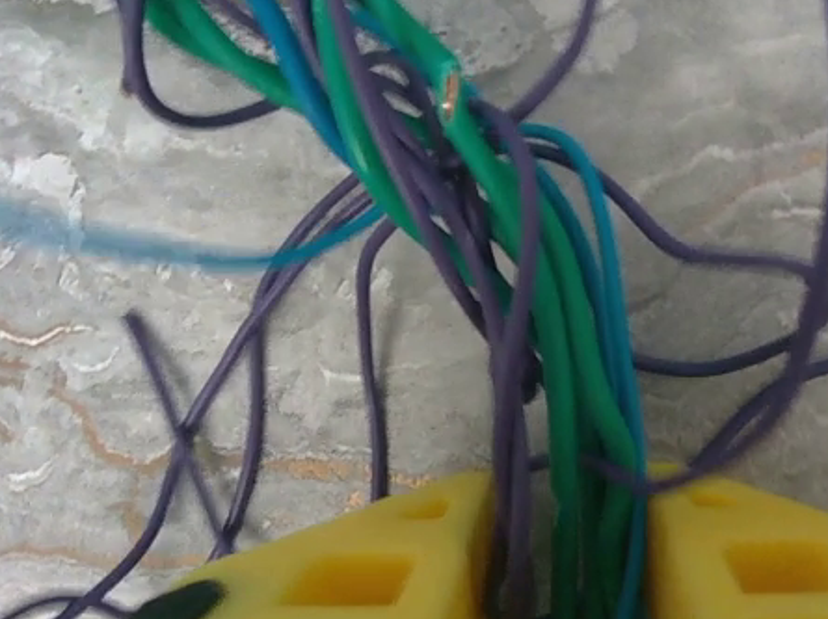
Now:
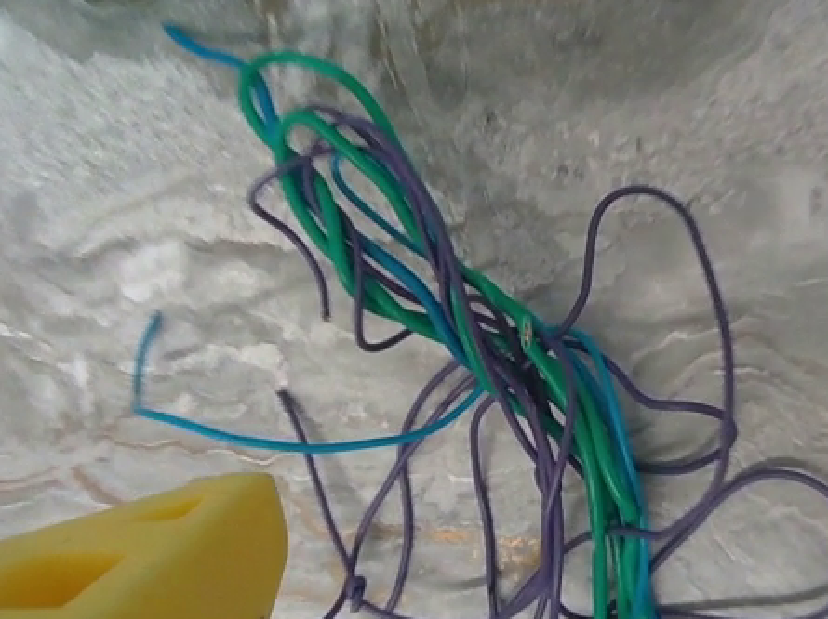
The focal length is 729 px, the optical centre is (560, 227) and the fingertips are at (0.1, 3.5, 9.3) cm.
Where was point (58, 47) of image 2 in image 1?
out of view
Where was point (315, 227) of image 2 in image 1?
out of view
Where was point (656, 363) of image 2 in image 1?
[677, 197]
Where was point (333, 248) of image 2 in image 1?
out of view
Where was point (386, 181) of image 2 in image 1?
out of view
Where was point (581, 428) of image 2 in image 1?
[545, 289]
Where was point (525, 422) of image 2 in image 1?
[447, 264]
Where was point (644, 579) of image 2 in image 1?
[636, 565]
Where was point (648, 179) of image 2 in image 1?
out of view
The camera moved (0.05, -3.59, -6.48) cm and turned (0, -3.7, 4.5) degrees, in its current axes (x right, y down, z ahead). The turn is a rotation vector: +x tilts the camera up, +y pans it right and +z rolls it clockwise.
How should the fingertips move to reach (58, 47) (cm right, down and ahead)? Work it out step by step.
Match in image 1: out of view, so can't triangulate
Depth by eye ≈ 21.2 cm
Right of the camera ≈ -14.8 cm
Down from the camera ≈ -5.3 cm
From the fingertips = (right, down, depth) − fingertips = (-14.8, -5.3, 21.2) − (0.1, 3.5, 9.3) = (-14.9, -8.8, 11.9) cm
Between the fingers? no
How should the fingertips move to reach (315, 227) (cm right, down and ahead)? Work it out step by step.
Match in image 1: out of view, so can't triangulate
Depth by eye ≈ 15.3 cm
Right of the camera = (x − centre x) × depth ÷ focal length = (315 − 560) × 15.3 ÷ 729 = -5.1 cm
Down from the camera = (y − centre y) × depth ÷ focal length = (227 − 227) × 15.3 ÷ 729 = 0.0 cm
From the fingertips = (right, down, depth) − fingertips = (-5.1, 0.0, 15.3) − (0.1, 3.5, 9.3) = (-5.2, -3.5, 6.0) cm
Between the fingers? no
